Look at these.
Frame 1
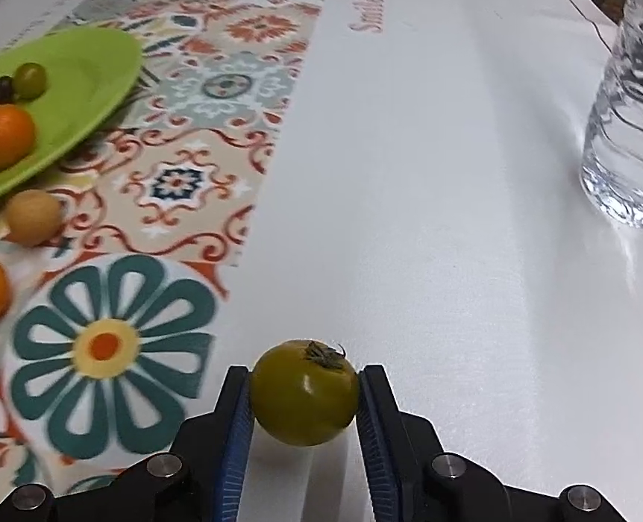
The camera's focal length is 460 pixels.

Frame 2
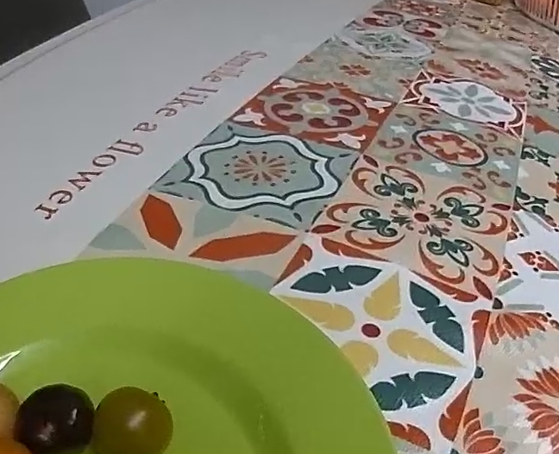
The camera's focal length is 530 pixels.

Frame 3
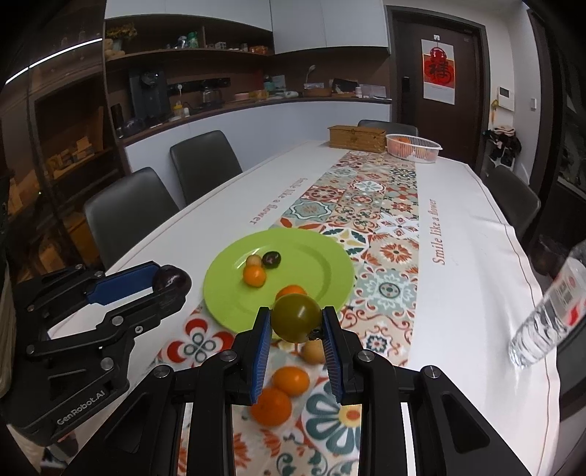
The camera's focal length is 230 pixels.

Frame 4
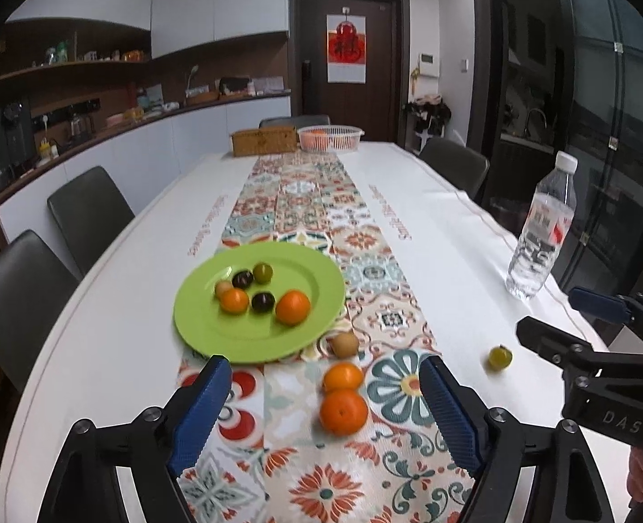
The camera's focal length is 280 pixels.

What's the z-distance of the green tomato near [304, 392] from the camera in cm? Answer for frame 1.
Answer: about 11 centimetres
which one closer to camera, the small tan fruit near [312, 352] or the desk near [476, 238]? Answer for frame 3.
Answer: the small tan fruit
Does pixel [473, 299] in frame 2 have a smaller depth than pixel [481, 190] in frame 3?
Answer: yes
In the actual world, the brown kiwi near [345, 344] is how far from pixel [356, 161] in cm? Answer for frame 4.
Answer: about 75 centimetres
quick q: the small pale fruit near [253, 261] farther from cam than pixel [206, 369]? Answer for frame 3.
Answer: yes
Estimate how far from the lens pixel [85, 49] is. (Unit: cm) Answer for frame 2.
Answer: about 51 centimetres
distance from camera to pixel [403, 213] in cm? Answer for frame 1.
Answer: about 20 centimetres
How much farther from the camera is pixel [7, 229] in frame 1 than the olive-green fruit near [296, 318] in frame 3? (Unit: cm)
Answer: 8 centimetres
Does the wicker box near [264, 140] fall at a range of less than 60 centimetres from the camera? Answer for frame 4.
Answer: no
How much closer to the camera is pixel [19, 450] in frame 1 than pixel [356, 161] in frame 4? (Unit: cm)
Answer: 75 centimetres
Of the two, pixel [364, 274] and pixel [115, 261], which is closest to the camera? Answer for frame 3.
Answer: pixel [364, 274]
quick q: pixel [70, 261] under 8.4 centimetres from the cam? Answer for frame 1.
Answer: no
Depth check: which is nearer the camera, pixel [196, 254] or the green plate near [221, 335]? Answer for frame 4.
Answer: the green plate near [221, 335]
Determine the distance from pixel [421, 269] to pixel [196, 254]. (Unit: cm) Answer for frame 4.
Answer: about 37 centimetres
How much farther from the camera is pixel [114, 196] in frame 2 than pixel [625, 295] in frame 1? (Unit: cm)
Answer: 13 centimetres
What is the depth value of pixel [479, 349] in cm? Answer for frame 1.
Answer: about 16 centimetres
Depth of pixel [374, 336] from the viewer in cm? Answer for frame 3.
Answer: about 25 centimetres
